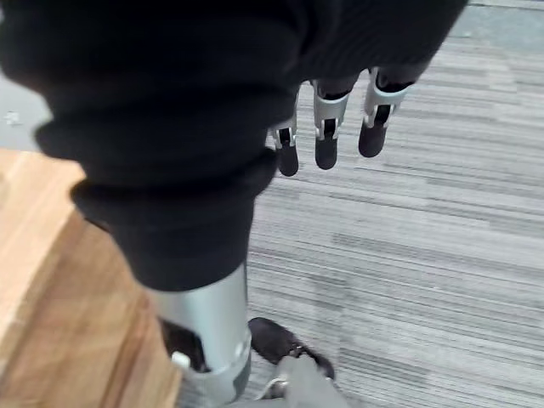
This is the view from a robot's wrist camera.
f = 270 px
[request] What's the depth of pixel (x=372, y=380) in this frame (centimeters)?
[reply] 52.8
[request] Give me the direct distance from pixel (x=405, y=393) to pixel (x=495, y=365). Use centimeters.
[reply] 18.4
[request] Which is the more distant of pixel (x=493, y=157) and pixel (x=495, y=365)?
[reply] pixel (x=493, y=157)
